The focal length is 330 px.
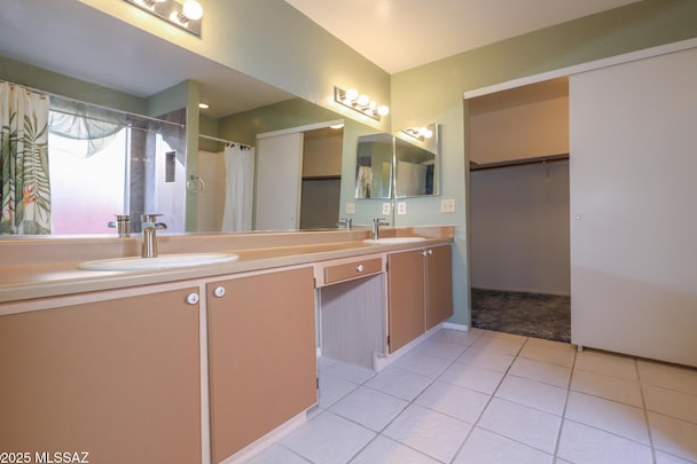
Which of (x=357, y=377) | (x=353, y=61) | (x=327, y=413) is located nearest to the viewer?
(x=327, y=413)

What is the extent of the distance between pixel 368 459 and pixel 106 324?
1015mm

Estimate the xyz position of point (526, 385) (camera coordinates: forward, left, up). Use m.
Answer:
(1.76, -0.98, -0.85)

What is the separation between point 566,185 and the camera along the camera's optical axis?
3755 millimetres

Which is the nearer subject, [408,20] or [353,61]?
[408,20]

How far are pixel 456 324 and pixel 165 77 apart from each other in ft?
8.57

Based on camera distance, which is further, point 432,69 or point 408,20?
point 432,69

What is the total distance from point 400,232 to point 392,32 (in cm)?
155

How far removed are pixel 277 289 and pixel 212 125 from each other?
0.98 metres

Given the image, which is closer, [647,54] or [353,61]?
[647,54]

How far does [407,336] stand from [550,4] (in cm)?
234

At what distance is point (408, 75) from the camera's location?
118 inches

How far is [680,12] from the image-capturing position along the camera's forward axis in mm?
1924

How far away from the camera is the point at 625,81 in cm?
207

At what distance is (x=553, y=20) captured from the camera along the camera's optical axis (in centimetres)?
226

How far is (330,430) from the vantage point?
1.41 m

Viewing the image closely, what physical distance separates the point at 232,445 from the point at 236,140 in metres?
1.42

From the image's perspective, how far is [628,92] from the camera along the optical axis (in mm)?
2056

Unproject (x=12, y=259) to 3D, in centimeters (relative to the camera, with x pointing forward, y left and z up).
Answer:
(103, 104, -9)

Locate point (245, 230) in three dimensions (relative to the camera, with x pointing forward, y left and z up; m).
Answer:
(1.78, 0.55, 0.00)

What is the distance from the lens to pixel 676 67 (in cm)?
192

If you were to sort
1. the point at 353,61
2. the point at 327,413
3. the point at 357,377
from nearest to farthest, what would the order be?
the point at 327,413
the point at 357,377
the point at 353,61

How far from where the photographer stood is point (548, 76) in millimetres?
2333
